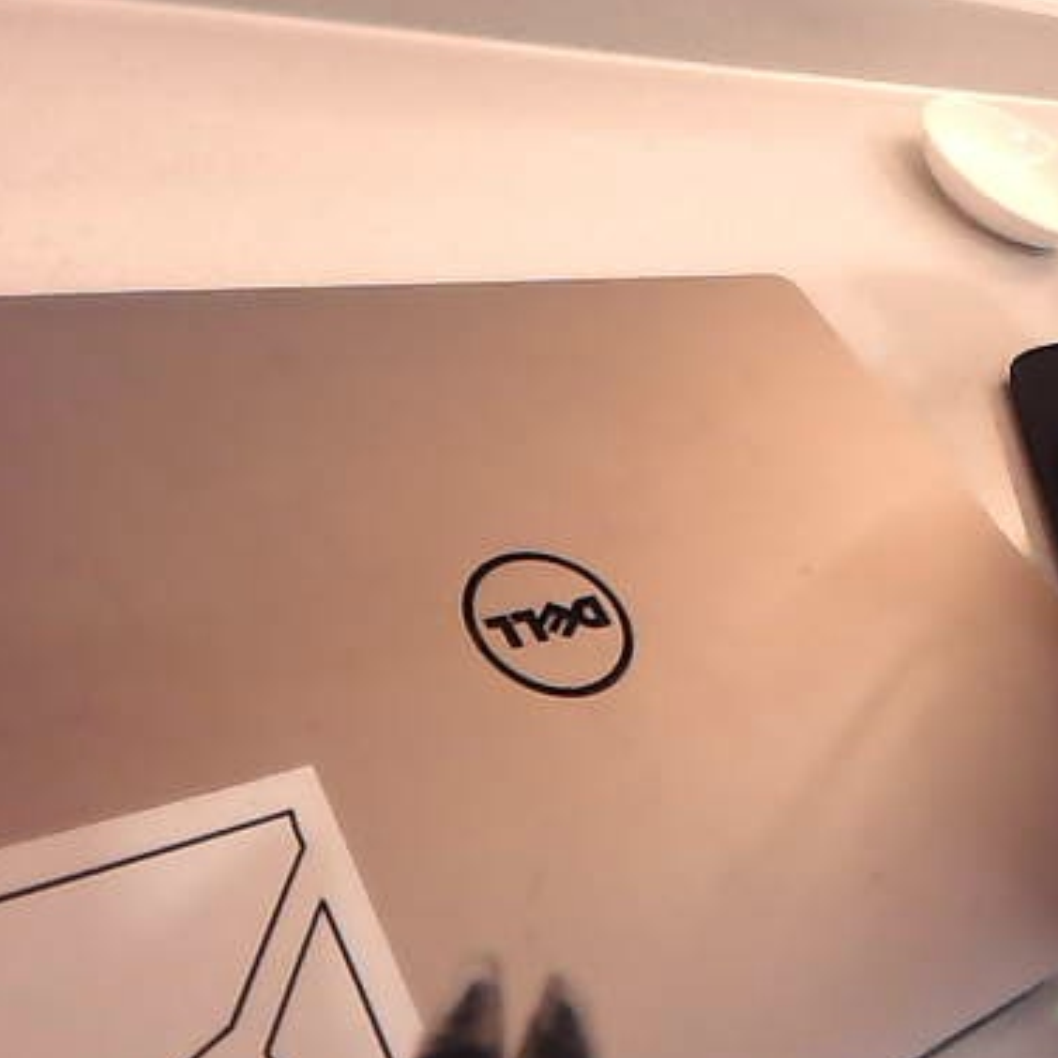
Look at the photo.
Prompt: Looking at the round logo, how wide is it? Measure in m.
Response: 0.04

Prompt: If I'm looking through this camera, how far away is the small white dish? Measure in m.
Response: 0.61

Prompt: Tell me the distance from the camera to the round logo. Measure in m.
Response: 0.29

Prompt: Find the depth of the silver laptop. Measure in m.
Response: 0.28

